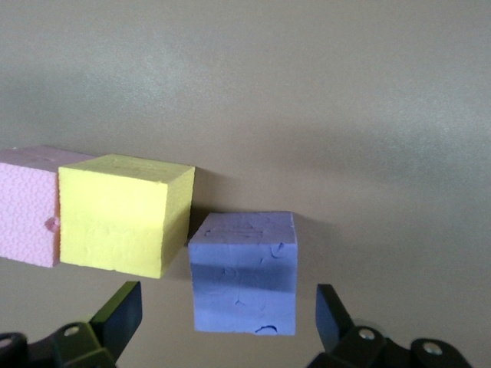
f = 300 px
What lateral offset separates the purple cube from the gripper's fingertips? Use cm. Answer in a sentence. The lateral move that lines the hand up with the purple cube is 0.8 cm right.
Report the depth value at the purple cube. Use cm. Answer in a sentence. The purple cube lies at roughly 17.2 cm from the camera.
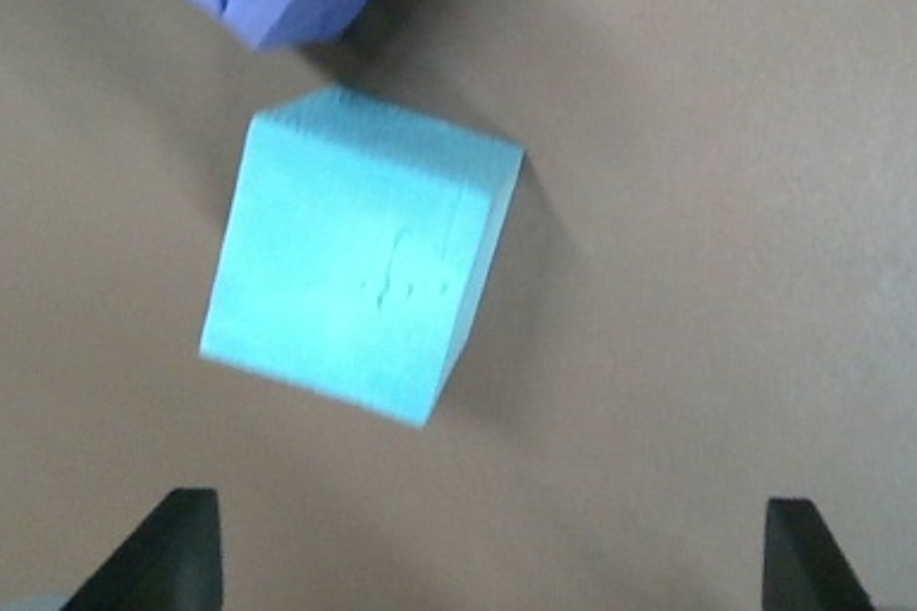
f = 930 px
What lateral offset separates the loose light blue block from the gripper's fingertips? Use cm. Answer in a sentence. The lateral move that lines the hand up with the loose light blue block is 3.5 cm left.
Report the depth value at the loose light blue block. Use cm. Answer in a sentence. The loose light blue block lies at roughly 21.7 cm from the camera.
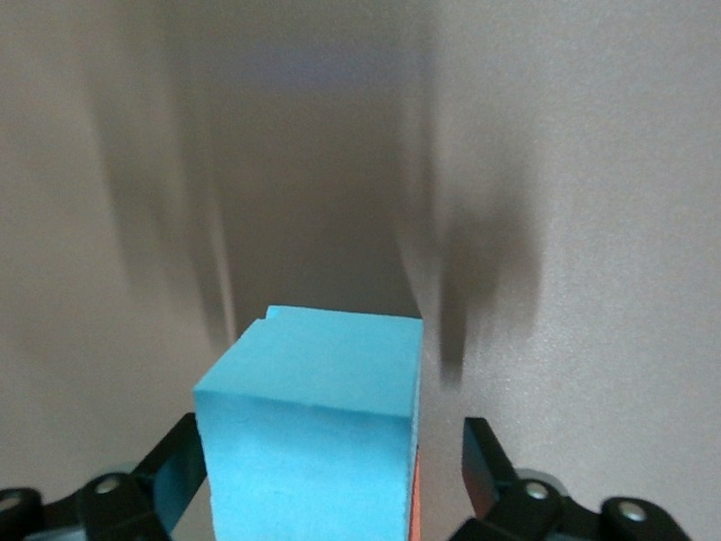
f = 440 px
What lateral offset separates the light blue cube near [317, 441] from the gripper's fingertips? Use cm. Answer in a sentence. The lateral move that lines the hand up with the light blue cube near [317, 441] is 0.2 cm left.
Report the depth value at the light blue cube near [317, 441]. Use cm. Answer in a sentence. The light blue cube near [317, 441] lies at roughly 11.5 cm from the camera.
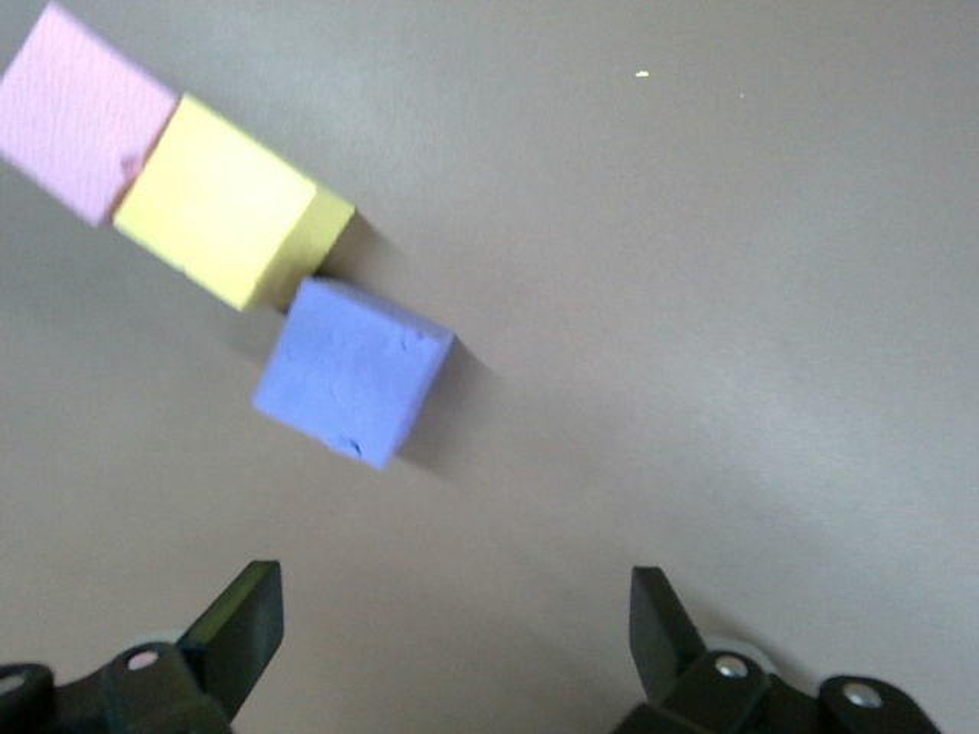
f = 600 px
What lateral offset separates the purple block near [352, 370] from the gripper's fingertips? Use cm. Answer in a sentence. The lateral move that lines the hand up with the purple block near [352, 370] is 4.9 cm left.
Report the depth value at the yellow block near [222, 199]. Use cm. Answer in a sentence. The yellow block near [222, 199] lies at roughly 23.7 cm from the camera.
